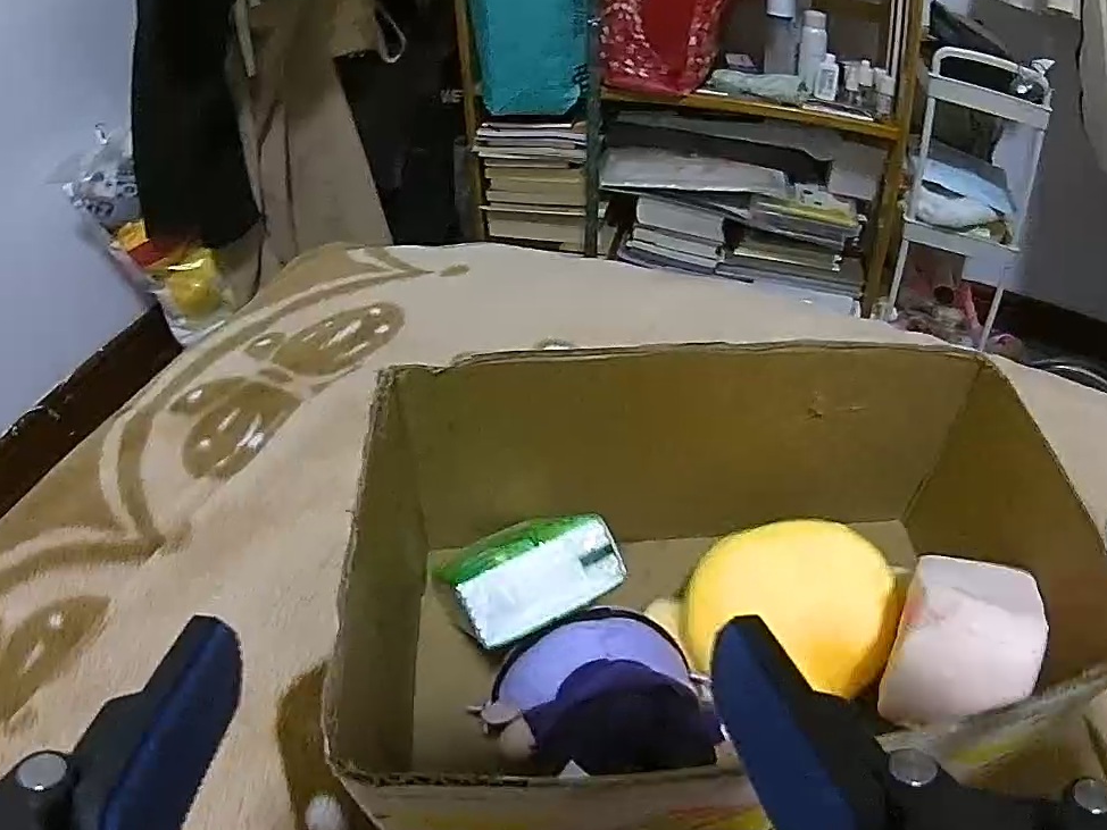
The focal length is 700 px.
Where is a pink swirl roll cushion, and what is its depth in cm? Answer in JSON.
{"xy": [965, 640], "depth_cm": 17.3}
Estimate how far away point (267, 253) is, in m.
1.14
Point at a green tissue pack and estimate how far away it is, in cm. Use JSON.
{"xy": [539, 578], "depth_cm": 22.4}
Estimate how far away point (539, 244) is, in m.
1.14
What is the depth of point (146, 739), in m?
0.07
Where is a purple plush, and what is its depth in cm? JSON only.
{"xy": [601, 697], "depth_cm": 18.5}
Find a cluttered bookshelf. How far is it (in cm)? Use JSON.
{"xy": [715, 95], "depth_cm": 92.0}
